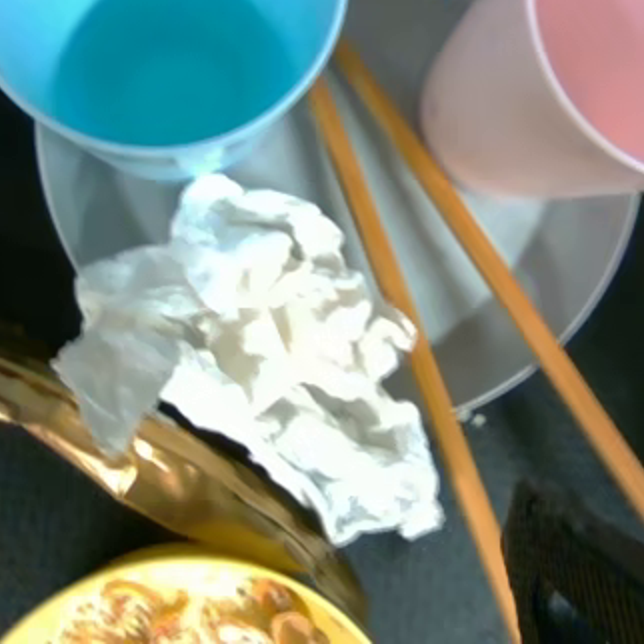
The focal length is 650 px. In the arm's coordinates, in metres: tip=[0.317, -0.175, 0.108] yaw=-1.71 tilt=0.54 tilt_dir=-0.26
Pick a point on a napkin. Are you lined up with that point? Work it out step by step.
Napkin: pixel (241, 331)
Spot straight below the gripper: (228, 435)
Offset right in the picture ≈ 0.002 m
Offset up in the picture ≈ 0.028 m
Picture right, in the arm's axes = (cos(yaw), sin(yaw)) = (cos(-1.71), sin(-1.71)) = (-0.139, -0.990)
Picture up, in the arm's axes = (-sin(yaw), cos(yaw)) = (0.990, -0.139)
Move = offset right × picture right + offset up × picture up = 0.002 × (-0.139, -0.990) + 0.028 × (0.990, -0.139) = (0.027, -0.006) m
Target = tip + move = (0.317, -0.175) + (0.027, -0.006) = (0.344, -0.181) m
Distance to move = √(0.027² + (-0.006)²) = 0.028 m
Lined up (within 0.02 m)? 0.028 ≥ 0.02, so no
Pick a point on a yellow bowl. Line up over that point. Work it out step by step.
Yellow bowl: pixel (165, 591)
Spot straight below the gripper: (228, 435)
Offset right in the picture ≈ -0.017 m
Offset up in the picture ≈ -0.051 m
Picture right, in the arm's axes = (cos(yaw), sin(yaw)) = (cos(-1.71), sin(-1.71)) = (-0.139, -0.990)
Picture up, in the arm's axes = (-sin(yaw), cos(yaw)) = (0.990, -0.139)
Move = offset right × picture right + offset up × picture up = -0.017 × (-0.139, -0.990) + (-0.051) × (0.990, -0.139) = (-0.048, 0.024) m
Target = tip + move = (0.317, -0.175) + (-0.048, 0.024) = (0.269, -0.151) m
Distance to move = √((-0.048)² + 0.024²) = 0.054 m
Lined up before the move (within 0.02 m)? 0.054 ≥ 0.02, so no
